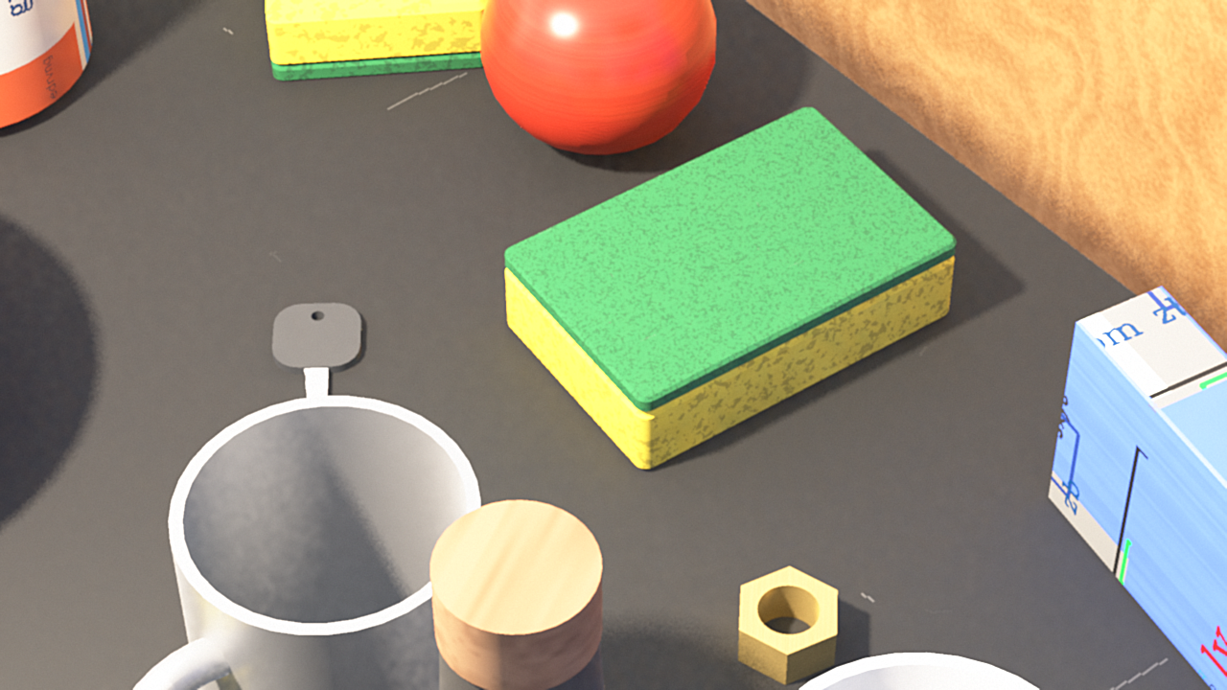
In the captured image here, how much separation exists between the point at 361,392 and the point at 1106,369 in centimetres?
22.0

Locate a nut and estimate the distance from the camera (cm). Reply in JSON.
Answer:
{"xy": [789, 602], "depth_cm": 79.4}

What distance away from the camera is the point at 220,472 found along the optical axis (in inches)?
27.41

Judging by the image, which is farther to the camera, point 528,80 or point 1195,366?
point 528,80

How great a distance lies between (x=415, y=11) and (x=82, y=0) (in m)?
0.11

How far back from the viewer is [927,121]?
1408 millimetres

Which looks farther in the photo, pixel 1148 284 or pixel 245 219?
pixel 1148 284

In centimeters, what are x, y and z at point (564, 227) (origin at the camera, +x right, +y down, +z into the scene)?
(-1.4, -3.4, 85.8)

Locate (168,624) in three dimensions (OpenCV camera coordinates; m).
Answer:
(-0.120, 0.076, 0.798)

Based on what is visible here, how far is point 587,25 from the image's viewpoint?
875mm

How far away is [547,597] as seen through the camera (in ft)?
1.68

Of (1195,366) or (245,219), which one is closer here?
(1195,366)

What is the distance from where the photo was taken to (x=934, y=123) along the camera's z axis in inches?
55.27

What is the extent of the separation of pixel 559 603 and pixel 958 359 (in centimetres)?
37.3

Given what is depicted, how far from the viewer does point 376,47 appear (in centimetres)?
94.1

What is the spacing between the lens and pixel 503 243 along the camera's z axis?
2.945 feet

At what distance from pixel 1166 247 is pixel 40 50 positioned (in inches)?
22.73

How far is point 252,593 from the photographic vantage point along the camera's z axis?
2.410 feet
